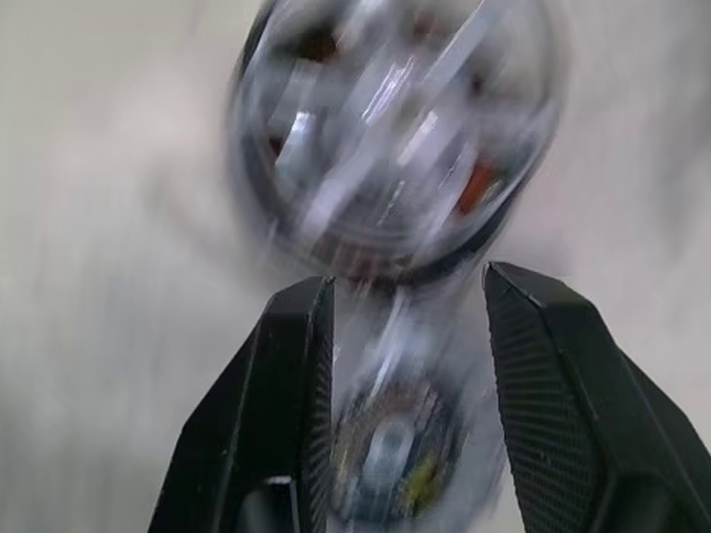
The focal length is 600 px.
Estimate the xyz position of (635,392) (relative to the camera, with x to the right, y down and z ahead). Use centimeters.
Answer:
(3.1, 1.4, 6.5)

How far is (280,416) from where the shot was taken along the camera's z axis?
65mm

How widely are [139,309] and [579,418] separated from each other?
5.76 inches

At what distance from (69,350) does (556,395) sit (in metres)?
0.151

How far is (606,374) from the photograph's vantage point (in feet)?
0.219

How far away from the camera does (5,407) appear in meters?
0.171

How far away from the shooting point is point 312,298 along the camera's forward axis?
0.280 ft

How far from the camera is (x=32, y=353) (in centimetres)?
17.2

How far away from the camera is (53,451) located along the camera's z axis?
0.575ft

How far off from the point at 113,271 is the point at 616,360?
0.148 metres

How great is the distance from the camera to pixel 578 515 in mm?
63

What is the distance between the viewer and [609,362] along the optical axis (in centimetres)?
6.8

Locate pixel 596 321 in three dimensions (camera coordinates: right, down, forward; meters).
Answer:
(0.030, 0.007, 0.074)

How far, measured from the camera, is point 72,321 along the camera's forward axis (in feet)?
0.572

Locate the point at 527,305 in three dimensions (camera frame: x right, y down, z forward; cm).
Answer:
(2.3, 0.5, 7.9)
